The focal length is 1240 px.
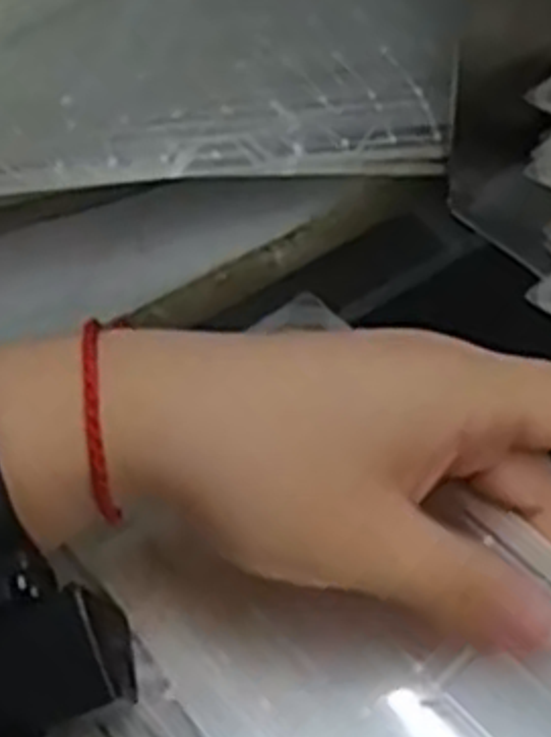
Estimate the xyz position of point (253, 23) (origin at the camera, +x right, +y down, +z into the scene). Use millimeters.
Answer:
(-9, -135, 479)

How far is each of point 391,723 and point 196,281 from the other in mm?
196

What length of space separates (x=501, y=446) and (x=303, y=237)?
181 millimetres

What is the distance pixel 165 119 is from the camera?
17.73 inches

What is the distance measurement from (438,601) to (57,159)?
0.695 ft

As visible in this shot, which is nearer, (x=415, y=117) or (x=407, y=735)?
(x=407, y=735)

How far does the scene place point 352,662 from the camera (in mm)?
345

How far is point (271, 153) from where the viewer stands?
457 mm

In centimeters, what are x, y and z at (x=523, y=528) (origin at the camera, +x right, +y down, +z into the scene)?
(6.7, 4.3, 34.3)

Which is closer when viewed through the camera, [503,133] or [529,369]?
[529,369]

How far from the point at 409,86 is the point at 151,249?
11.8cm

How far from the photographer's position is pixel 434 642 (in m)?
0.344

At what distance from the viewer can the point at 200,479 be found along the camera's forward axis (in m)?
0.319

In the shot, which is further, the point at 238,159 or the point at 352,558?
the point at 238,159

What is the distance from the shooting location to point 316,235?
1.616 feet

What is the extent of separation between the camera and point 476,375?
0.327 metres

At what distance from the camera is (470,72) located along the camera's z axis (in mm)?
452

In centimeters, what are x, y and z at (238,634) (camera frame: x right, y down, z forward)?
(-1.1, 7.5, 35.4)

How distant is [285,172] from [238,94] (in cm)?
3.4

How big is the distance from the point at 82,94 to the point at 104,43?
0.087ft

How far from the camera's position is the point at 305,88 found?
468 mm
